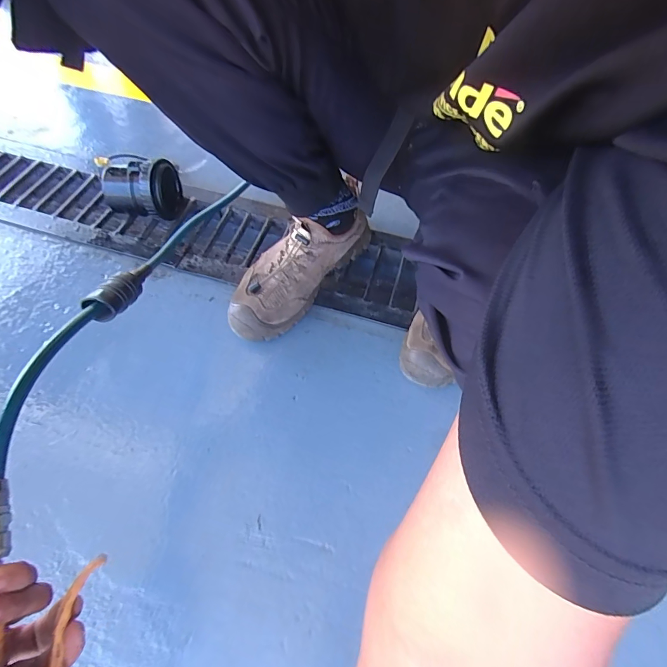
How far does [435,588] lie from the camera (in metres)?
0.134

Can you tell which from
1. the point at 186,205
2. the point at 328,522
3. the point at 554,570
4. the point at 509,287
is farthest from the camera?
the point at 186,205

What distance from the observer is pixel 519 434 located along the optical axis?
0.114 meters

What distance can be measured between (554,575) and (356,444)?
0.407 meters

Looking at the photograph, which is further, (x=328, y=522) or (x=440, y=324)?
(x=328, y=522)

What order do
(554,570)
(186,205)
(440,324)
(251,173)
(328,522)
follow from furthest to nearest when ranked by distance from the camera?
(186,205)
(328,522)
(251,173)
(440,324)
(554,570)

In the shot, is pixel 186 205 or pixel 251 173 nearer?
pixel 251 173

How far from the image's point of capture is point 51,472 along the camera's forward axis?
0.474 m

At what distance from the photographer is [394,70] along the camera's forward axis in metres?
0.263

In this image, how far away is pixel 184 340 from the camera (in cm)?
58.4

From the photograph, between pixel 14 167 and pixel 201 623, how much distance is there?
0.921m

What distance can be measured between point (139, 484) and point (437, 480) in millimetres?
456

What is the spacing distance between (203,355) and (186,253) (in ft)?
0.649

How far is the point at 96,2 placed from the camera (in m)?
0.206

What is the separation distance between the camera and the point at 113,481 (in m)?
0.475

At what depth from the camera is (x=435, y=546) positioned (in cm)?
13.5

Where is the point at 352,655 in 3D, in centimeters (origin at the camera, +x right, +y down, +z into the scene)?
(2.0, 33.2, 39.6)

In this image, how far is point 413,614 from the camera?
143mm

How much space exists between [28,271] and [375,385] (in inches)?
23.81

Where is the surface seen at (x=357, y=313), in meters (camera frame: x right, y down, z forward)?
(0.037, -0.031, 0.603)

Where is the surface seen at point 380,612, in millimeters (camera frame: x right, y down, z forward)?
(20, 119, 164)

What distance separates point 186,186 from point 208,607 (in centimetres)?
67.9

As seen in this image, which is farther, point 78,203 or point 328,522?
point 78,203
